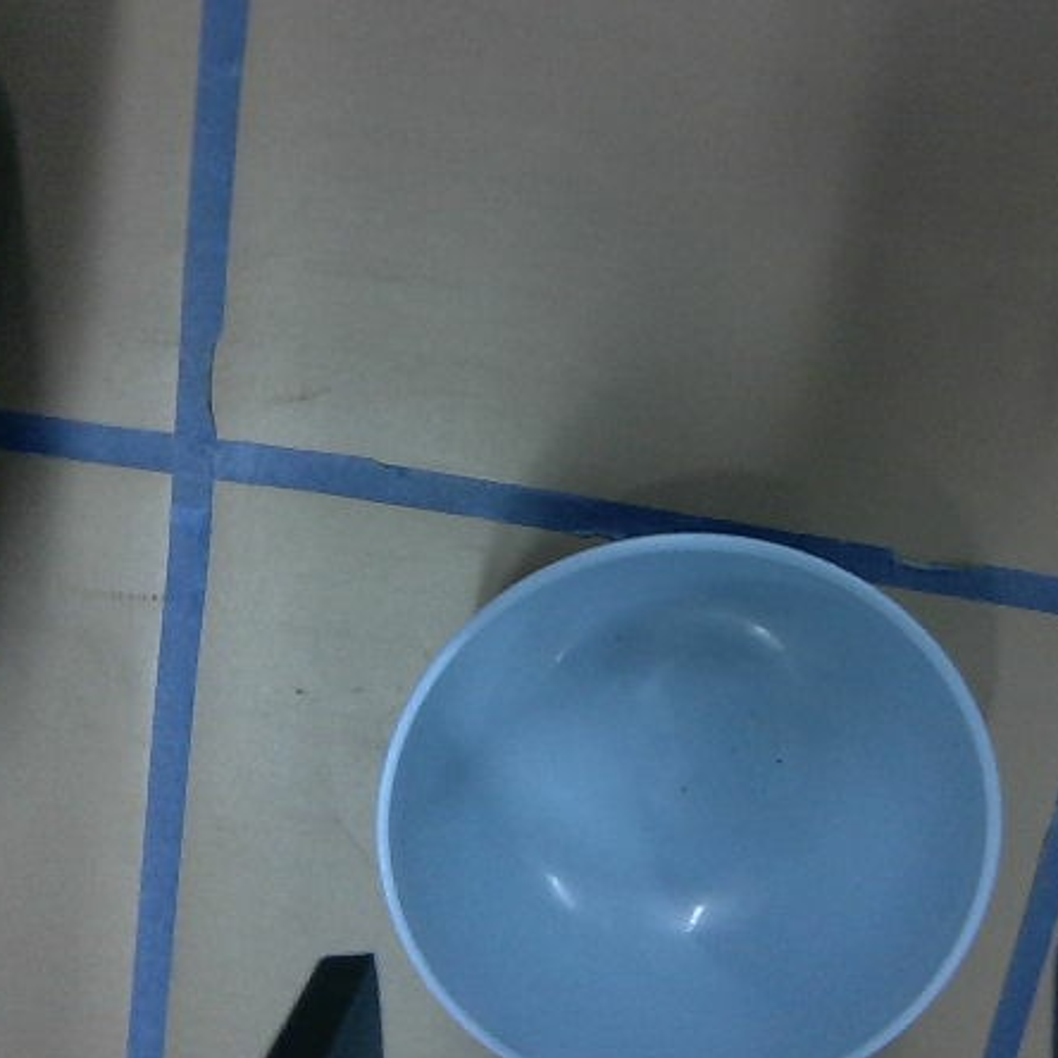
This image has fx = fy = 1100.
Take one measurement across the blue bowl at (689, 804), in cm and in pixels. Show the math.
True span ≈ 13.4 cm
Edge pixels: (380, 822), (999, 822)
Span in the image = 999 − 380 = 619 px
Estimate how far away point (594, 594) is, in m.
0.250
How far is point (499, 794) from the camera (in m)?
0.277
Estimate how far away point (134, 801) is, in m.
0.294
